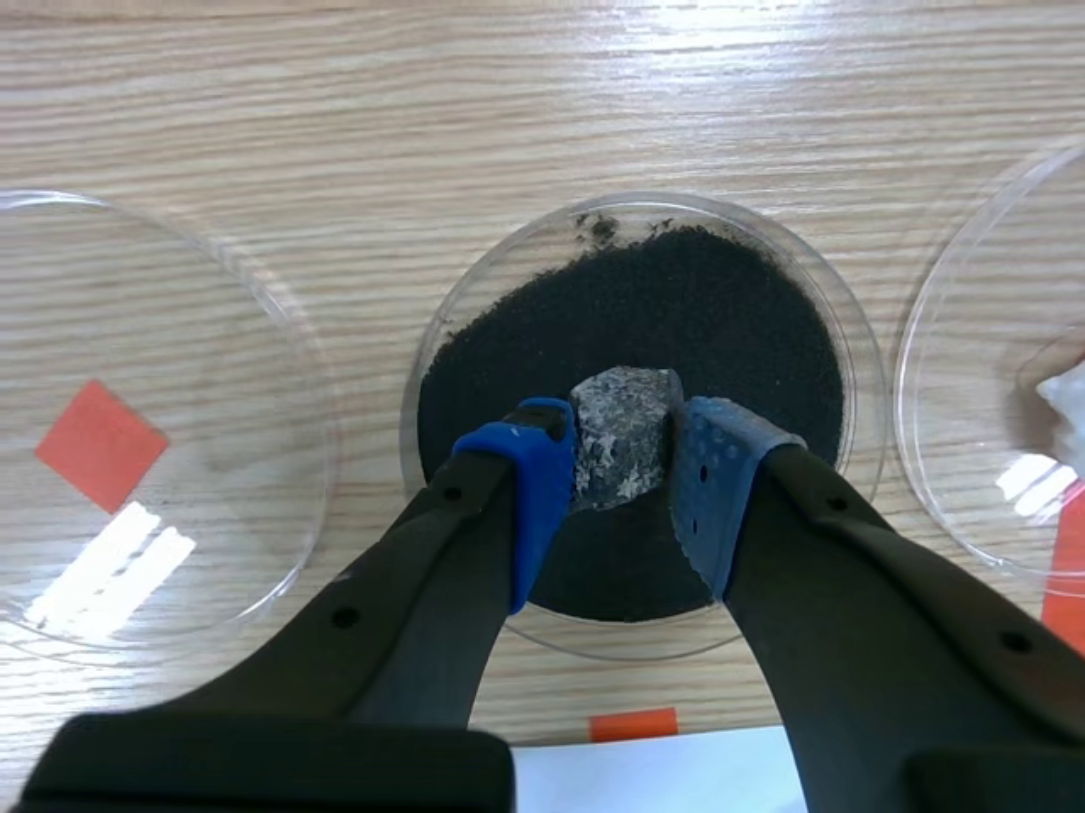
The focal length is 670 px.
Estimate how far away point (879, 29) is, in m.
0.12
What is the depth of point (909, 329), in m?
0.14
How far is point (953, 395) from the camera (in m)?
0.14
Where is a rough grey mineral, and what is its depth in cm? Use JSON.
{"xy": [623, 437], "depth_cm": 14.9}
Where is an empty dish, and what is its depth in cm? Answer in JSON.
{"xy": [155, 425], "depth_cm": 13.4}
